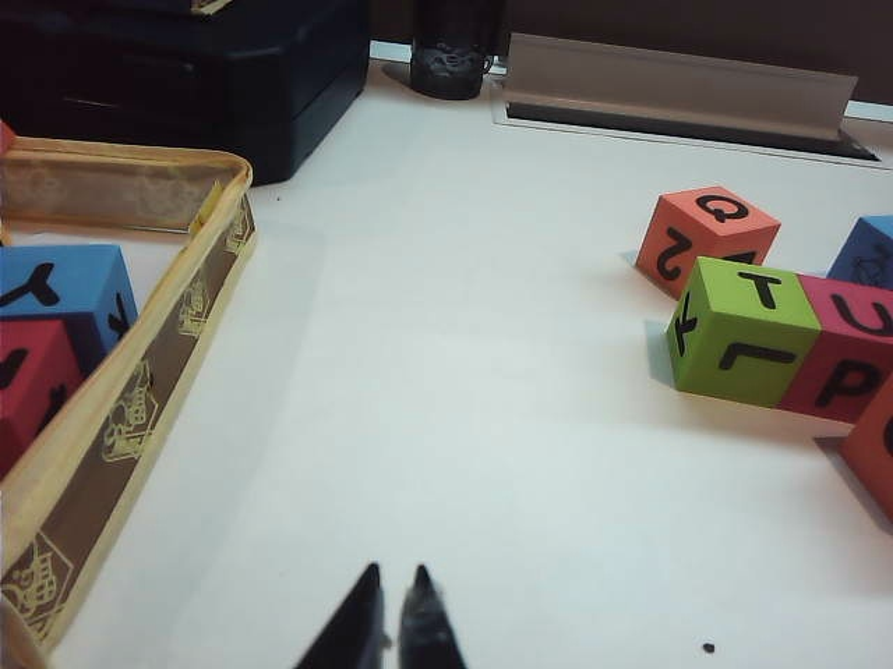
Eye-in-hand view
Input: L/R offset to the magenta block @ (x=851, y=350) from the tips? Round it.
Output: right by 19 centimeters
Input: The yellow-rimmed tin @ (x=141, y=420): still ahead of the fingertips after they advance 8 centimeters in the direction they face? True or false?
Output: true
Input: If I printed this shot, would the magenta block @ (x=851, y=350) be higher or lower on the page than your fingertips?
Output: higher
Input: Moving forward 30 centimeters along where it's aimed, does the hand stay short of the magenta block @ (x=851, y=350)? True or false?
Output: false
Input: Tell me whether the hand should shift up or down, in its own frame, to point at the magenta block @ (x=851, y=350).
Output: down
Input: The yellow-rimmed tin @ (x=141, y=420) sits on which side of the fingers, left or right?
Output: left
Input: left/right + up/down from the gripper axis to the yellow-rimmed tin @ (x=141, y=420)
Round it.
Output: left by 11 centimeters, down by 7 centimeters
